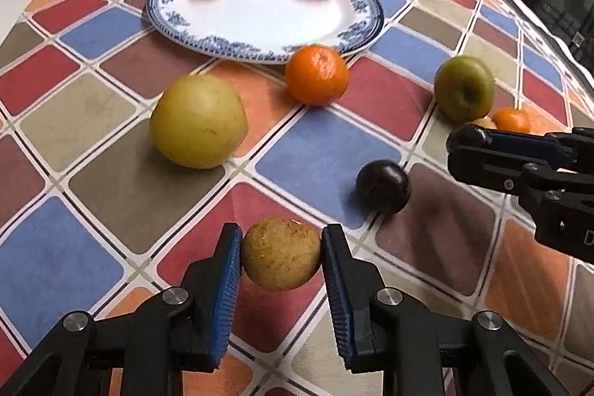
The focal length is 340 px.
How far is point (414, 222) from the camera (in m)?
0.17
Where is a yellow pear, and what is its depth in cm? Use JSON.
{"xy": [197, 121], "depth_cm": 15.2}
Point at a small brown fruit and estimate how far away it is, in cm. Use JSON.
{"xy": [281, 254], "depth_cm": 10.4}
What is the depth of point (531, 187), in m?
0.11
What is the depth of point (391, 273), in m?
0.15
